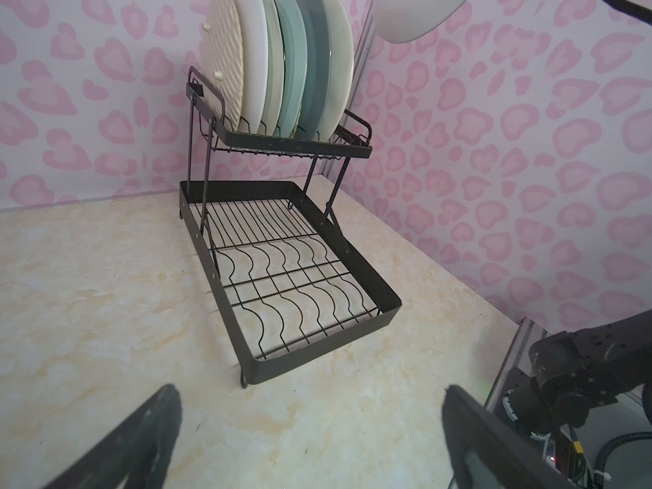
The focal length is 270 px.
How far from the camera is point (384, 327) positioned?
52.3 centimetres

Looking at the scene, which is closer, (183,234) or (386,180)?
(183,234)

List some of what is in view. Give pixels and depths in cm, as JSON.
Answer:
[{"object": "end plate", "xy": [223, 64], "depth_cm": 32.1}]

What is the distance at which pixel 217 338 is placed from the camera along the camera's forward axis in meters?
0.392

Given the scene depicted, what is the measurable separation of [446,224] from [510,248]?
16.1 centimetres

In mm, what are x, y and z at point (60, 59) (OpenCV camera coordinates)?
(-427, -279, 409)

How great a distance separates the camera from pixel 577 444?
0.455 meters

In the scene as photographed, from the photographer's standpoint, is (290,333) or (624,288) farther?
(624,288)

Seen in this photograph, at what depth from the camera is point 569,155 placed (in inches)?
24.11

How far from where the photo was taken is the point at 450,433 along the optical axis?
92mm

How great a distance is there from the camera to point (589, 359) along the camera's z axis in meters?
0.365

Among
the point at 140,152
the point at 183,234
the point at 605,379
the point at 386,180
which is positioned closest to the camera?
the point at 605,379

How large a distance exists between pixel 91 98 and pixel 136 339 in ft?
1.358

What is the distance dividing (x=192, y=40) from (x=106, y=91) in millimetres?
186

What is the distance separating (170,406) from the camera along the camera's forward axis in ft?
0.277

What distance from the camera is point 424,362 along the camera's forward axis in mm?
492

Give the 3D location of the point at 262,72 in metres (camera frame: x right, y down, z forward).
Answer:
(-0.075, -0.186, 0.311)

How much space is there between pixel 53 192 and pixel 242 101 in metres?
0.456
